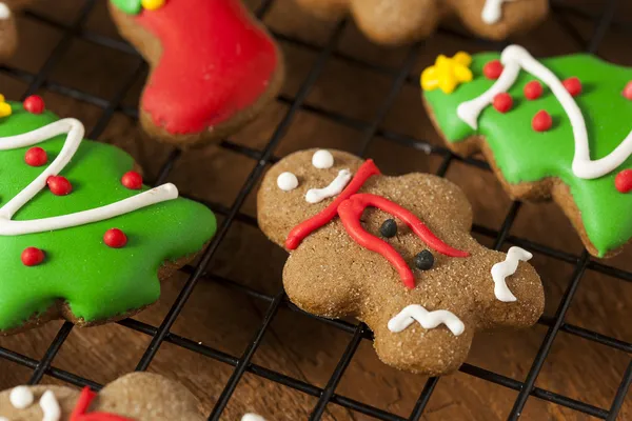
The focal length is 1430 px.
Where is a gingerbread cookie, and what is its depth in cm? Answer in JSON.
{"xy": [392, 257], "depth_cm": 33.1}
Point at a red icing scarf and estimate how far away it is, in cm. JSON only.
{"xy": [359, 235], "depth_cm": 33.4}
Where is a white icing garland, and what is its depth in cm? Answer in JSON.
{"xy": [426, 319], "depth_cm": 32.3}
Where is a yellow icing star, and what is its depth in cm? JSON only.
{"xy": [448, 73], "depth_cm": 36.4}
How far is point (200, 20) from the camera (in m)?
0.369
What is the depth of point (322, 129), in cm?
39.2
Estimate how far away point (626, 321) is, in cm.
36.2
